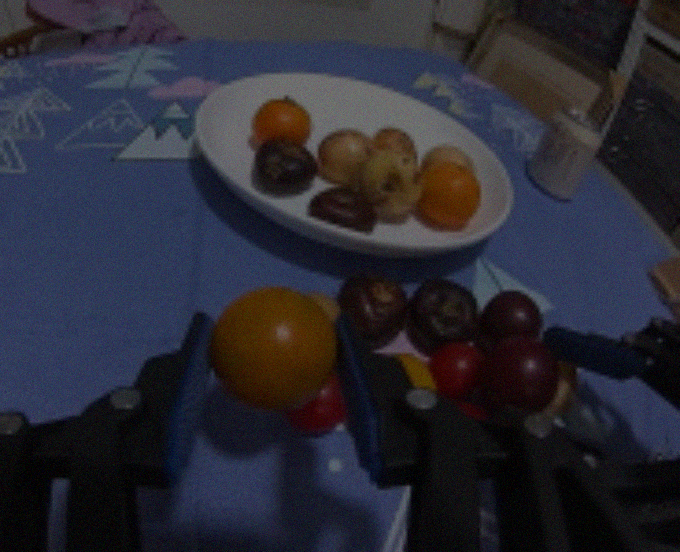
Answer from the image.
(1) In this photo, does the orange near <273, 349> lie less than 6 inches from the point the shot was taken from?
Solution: yes
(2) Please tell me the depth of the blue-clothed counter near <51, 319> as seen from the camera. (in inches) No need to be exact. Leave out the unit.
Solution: 7
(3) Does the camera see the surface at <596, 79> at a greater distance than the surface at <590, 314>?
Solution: yes
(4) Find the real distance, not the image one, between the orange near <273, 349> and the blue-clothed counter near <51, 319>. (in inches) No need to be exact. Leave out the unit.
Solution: 6
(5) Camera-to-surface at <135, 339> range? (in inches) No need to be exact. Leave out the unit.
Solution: 7
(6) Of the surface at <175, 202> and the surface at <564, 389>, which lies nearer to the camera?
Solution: surface at <564, 389>
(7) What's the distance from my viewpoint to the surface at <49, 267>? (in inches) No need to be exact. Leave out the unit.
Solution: 7
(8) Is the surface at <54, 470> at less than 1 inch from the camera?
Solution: no
